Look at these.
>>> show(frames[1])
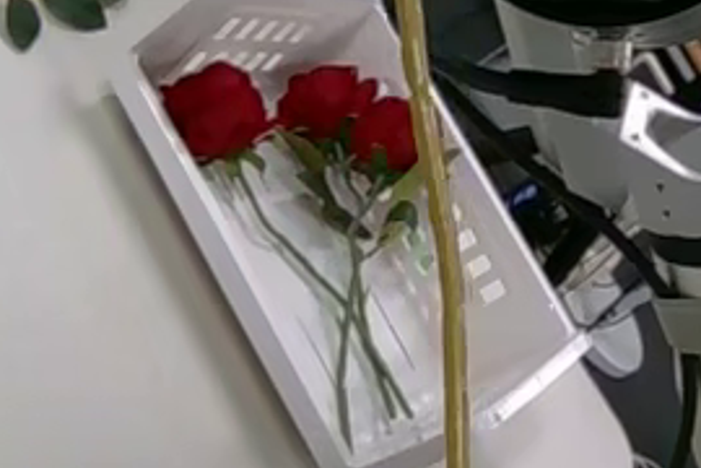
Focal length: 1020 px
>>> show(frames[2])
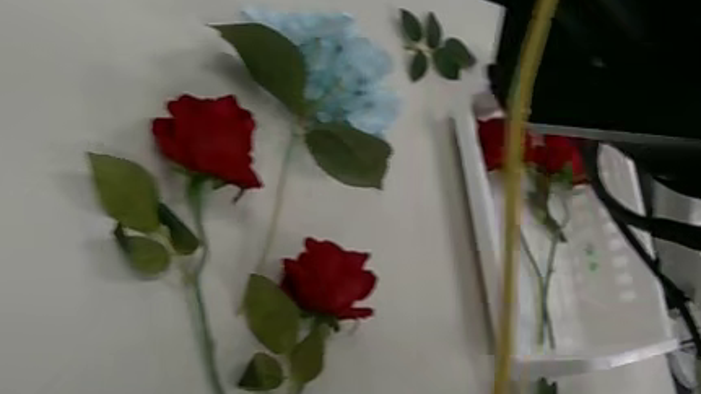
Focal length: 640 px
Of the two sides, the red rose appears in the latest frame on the left.
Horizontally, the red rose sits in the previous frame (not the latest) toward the left.
